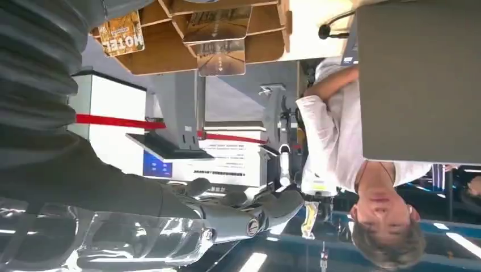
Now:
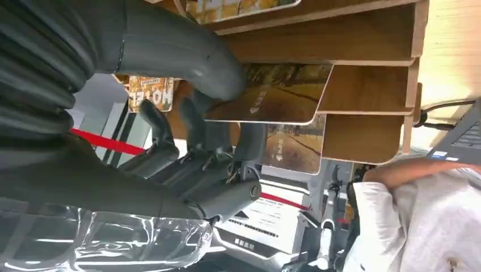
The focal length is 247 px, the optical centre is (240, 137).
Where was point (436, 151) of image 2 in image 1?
[345, 57]
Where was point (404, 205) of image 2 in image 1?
[335, 110]
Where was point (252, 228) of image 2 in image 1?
[220, 173]
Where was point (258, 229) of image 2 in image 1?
[226, 173]
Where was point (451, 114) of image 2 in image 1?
[346, 24]
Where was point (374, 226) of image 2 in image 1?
[314, 130]
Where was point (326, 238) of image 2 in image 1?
[285, 160]
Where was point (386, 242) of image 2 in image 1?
[325, 140]
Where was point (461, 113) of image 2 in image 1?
[350, 22]
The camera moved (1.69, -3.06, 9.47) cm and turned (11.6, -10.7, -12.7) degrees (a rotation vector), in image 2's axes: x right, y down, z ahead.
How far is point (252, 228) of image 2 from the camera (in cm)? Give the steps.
In image 1: (220, 173)
Lens distortion: small
With the camera's turn undone = (220, 173) rotated by (-11.6, 10.7, 12.7) degrees = (253, 226)
Shift in y = 226 - 228 = -2 px, too small to triangulate
Depth by eye: about 629.2 cm
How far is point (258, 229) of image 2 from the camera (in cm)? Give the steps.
In image 1: (226, 173)
Lens distortion: small
With the camera's turn undone = (226, 173) rotated by (-11.6, 10.7, 12.7) degrees = (259, 227)
Shift in y = 227 - 229 = -2 px, too small to triangulate
Depth by eye: about 618.0 cm
